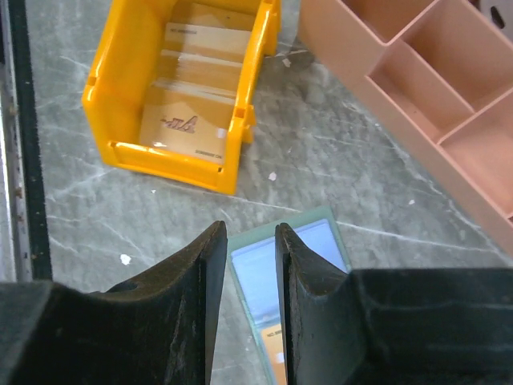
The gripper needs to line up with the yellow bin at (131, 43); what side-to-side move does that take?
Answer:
left 10.3 centimeters
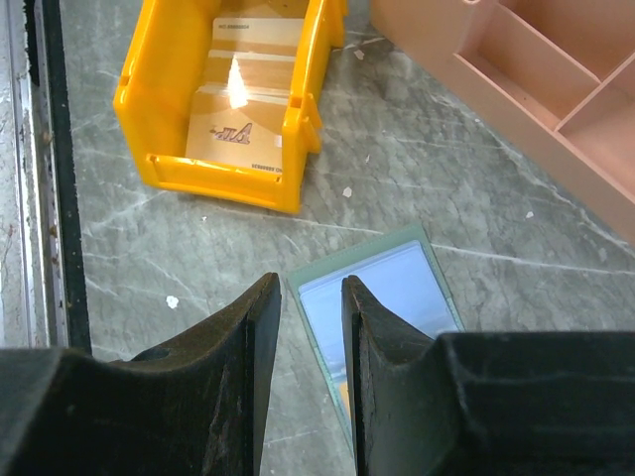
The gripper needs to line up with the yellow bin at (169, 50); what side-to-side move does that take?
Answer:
left 10.5 centimeters
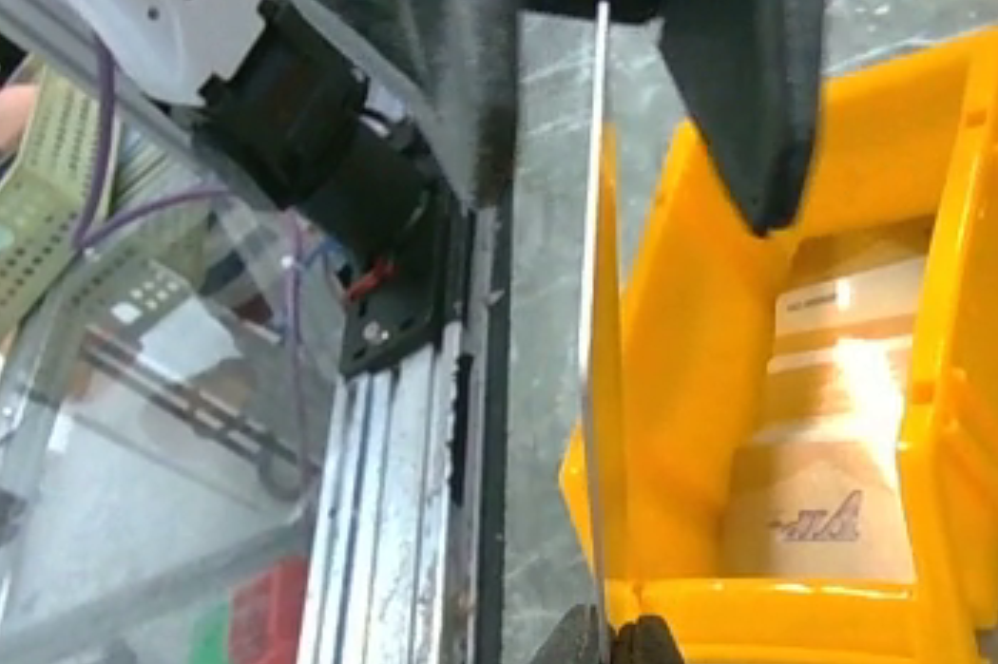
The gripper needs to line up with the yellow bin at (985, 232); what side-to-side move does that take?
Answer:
right 9.1 centimeters
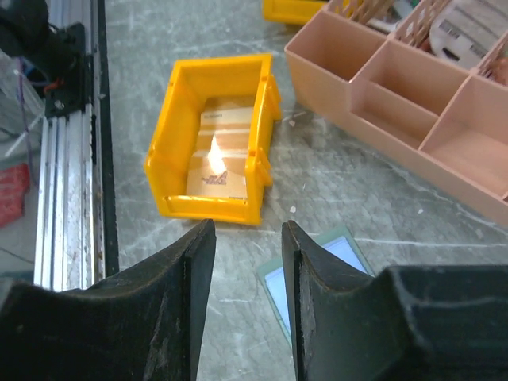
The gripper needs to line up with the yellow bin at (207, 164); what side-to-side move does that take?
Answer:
left 6.1 centimeters
